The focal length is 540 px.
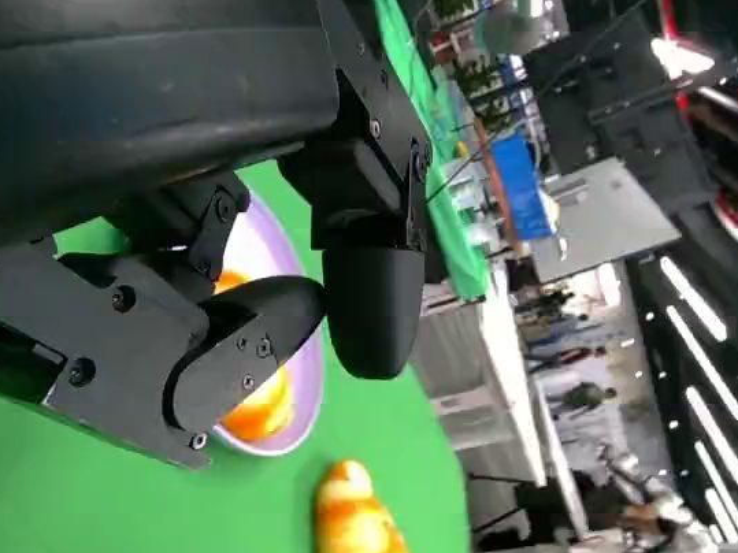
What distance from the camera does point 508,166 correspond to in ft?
4.428

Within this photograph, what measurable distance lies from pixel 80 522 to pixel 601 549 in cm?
281.8

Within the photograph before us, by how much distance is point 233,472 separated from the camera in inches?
12.88

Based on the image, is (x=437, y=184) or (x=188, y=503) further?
(x=437, y=184)

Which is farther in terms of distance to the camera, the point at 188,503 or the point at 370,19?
the point at 370,19

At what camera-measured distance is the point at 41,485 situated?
0.213 metres

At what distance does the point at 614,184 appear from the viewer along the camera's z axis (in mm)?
1618

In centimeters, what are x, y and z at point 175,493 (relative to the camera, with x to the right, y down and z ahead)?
(-10.2, 11.5, 27.9)

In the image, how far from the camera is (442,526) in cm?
66.3

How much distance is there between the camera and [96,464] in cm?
24.0

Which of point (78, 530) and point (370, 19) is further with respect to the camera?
point (370, 19)

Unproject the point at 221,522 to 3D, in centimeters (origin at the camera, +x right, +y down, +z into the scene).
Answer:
(-8.4, 14.1, 30.4)

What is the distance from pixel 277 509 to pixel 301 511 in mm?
33

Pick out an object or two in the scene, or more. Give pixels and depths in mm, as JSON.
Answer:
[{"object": "plate", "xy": [301, 397], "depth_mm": 398}, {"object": "loose bread", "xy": [360, 546], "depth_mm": 381}]

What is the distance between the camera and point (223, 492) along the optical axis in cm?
31.4

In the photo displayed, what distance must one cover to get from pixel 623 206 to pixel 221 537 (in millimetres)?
1503

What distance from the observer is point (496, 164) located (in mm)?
1358

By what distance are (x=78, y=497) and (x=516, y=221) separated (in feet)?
4.049
